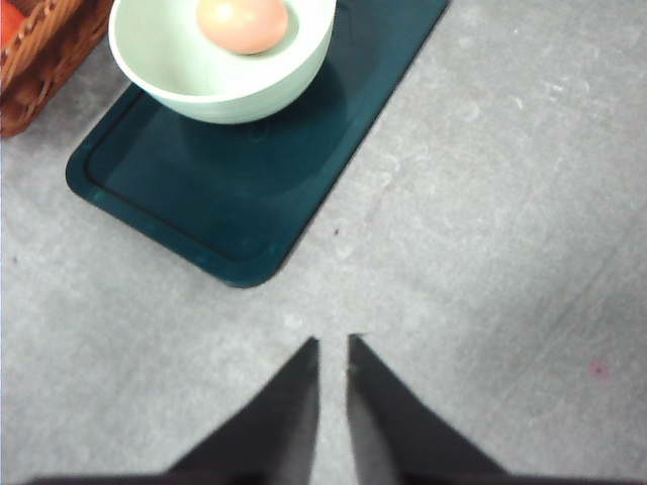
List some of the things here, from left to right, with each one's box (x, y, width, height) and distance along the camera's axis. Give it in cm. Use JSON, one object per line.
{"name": "brown wicker basket", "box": [0, 0, 113, 136], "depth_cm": 30.2}
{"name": "dark green tray", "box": [67, 0, 380, 287], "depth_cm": 28.6}
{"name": "light green bowl", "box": [109, 0, 227, 124], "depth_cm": 29.4}
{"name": "brown egg", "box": [197, 0, 91, 55], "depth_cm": 27.7}

